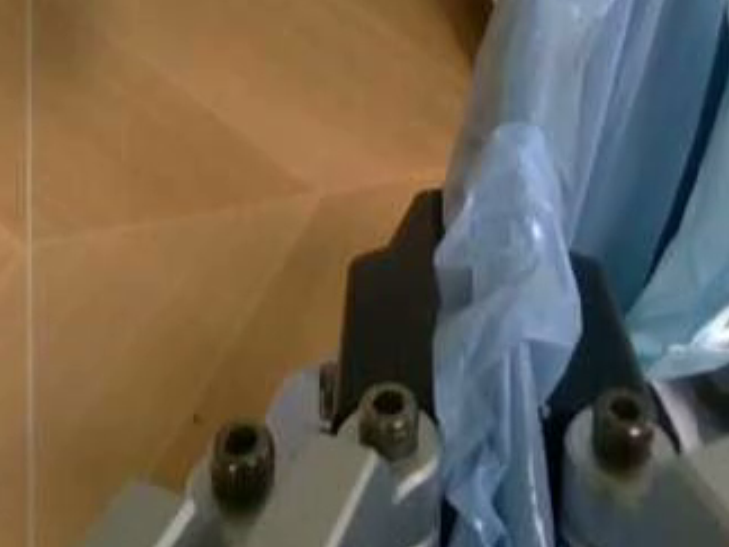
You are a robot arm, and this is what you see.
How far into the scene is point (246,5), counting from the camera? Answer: 0.598 metres.
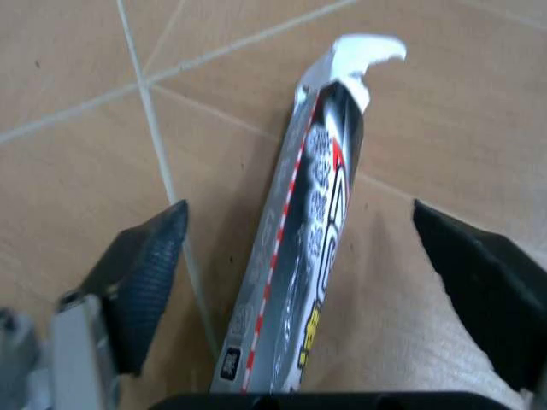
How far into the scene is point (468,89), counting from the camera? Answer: 0.176 metres.
